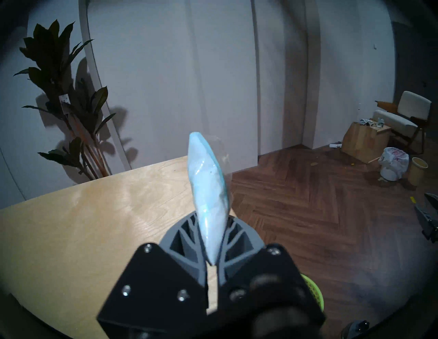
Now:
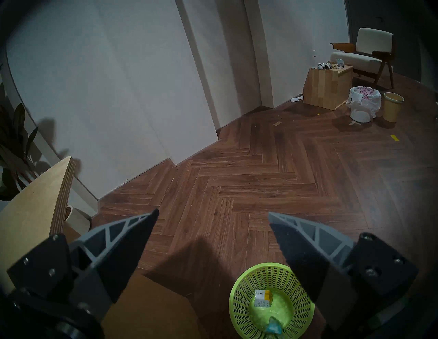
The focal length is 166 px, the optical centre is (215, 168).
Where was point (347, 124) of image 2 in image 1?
[375, 179]
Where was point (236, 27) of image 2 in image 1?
[296, 72]
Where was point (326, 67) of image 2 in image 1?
[368, 124]
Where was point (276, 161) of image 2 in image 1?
[307, 197]
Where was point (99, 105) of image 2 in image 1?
[169, 110]
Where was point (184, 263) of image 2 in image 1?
hidden
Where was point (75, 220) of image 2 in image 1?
hidden
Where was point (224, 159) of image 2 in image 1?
[261, 183]
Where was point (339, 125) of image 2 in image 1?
[369, 178]
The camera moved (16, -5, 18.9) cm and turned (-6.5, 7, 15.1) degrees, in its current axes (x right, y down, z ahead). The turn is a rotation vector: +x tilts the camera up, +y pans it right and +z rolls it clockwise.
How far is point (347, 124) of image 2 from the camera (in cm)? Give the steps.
In image 1: (375, 179)
Lens distortion: too large to triangulate
Depth by eye ≈ 130.3 cm
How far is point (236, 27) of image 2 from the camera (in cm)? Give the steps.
In image 1: (296, 72)
Lens distortion: too large to triangulate
Depth by eye ≈ 143.9 cm
